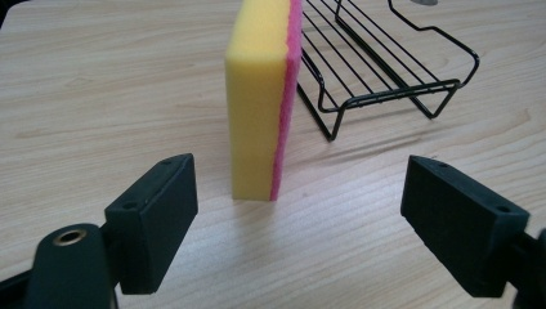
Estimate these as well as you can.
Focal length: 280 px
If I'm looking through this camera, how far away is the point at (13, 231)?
Approx. 16.5 cm
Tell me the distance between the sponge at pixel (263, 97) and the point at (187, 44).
Approx. 22.3 cm
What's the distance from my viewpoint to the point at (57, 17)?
Approx. 31.5 cm
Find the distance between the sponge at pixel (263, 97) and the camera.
Approx. 12.1 cm
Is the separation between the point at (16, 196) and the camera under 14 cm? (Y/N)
N
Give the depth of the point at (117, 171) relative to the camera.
Approx. 19.6 cm
